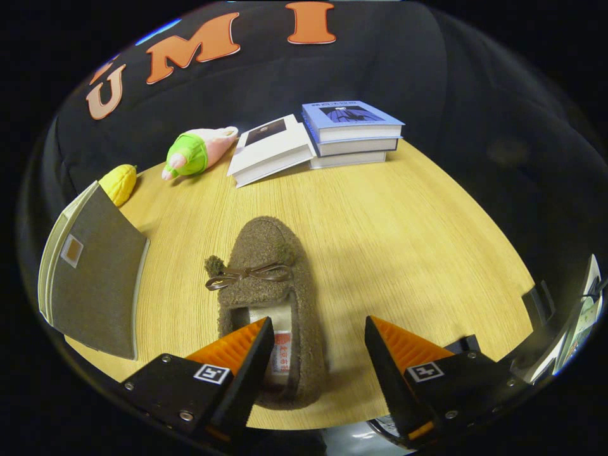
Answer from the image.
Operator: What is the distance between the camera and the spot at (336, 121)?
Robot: About 13.4 in.
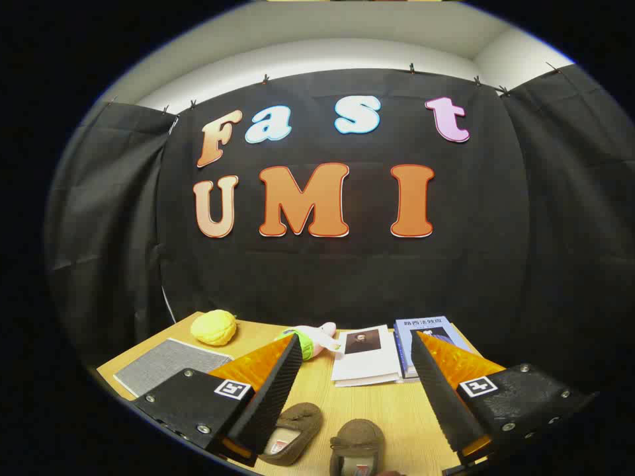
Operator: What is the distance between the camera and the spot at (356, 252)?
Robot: About 31.5 in.
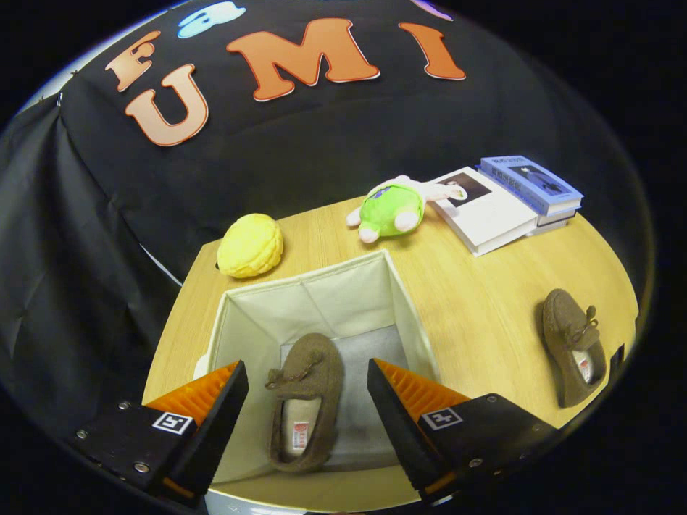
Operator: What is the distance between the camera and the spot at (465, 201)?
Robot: About 18.8 in.
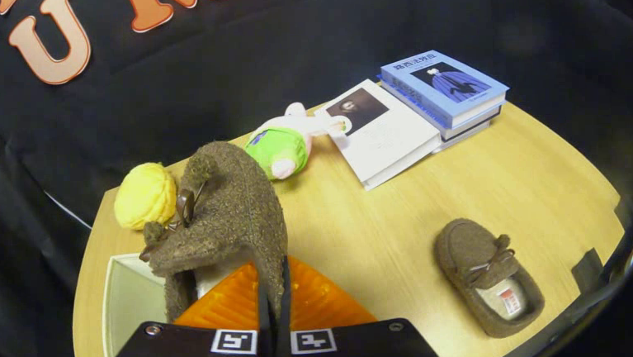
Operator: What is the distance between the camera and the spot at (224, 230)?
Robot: About 5.3 in.
